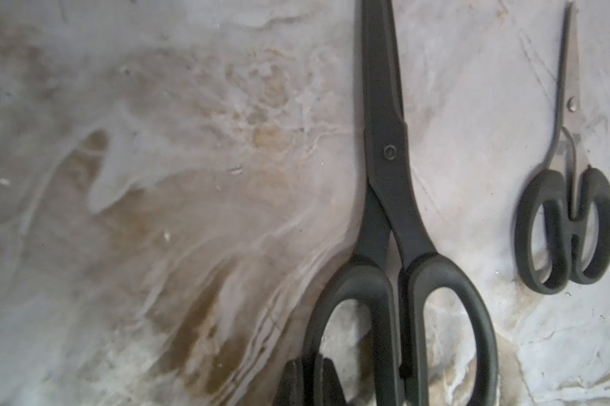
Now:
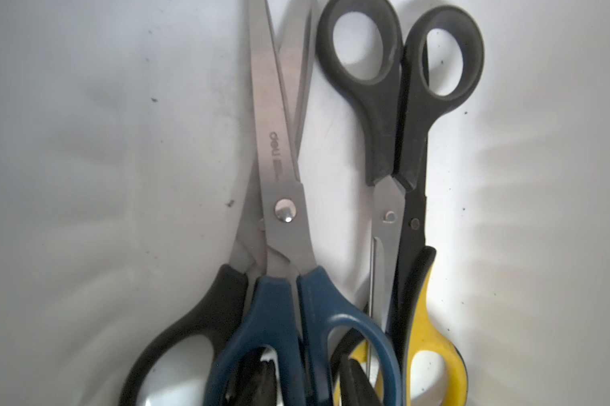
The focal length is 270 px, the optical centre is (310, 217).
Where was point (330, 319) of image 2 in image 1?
moved
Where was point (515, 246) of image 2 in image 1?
out of view
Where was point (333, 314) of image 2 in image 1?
moved
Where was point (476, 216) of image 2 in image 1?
out of view
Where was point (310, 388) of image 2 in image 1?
moved
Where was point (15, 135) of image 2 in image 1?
out of view
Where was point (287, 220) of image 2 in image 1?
moved
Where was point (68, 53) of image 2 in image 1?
out of view
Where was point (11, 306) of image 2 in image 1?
out of view
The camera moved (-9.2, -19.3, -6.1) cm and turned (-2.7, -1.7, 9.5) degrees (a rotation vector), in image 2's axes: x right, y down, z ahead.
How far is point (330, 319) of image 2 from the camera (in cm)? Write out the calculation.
Match in image 1: it moved, so can't triangulate
Estimated depth ≈ 8.3 cm
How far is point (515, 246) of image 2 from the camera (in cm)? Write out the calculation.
Match in image 1: out of view, so can't triangulate
Estimated depth ≈ 13.3 cm
